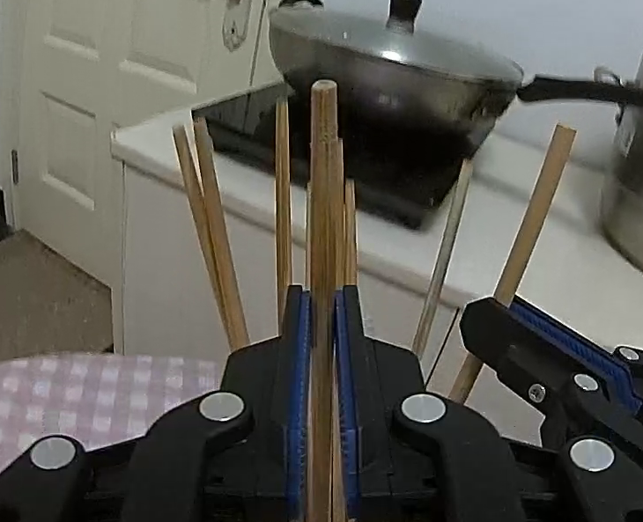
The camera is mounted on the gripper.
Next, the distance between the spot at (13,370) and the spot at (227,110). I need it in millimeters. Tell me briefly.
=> Looks like 353 mm.
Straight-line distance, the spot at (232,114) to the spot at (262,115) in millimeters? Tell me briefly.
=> Around 33 mm, point to point.
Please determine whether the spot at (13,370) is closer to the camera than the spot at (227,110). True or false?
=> True.
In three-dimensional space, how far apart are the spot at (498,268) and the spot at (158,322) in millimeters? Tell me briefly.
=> About 386 mm, straight-line.
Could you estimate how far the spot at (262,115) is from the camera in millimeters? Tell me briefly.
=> Looks like 576 mm.
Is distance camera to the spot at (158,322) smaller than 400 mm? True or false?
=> False.
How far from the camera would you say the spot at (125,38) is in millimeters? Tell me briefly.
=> It's roughly 1090 mm from the lens.
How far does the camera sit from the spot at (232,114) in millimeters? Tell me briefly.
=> I'd say 561 mm.
